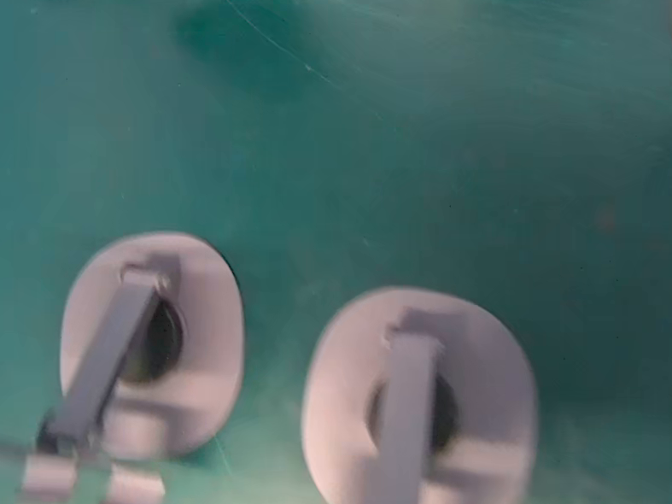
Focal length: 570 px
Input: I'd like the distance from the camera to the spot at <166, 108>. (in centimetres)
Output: The spot at <166, 108> sits about 25.9cm away.
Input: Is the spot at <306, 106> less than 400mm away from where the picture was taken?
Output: yes
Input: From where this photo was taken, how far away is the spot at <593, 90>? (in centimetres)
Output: Roughly 20.8cm from the viewpoint.
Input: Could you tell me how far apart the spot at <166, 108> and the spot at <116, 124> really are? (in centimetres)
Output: About 2.5cm, straight-line.
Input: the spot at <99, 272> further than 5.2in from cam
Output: yes
